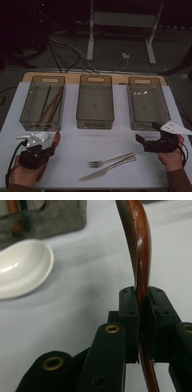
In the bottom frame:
range to the spot at pixel (168, 355) (inches):
3
range to the white ceramic spoon at (5, 272) (inches):
5
range to the wooden spoon at (138, 248) (inches):
3
range to the spot at pixel (53, 242) (inches):
7
range to the spot at pixel (141, 320) (inches):
4
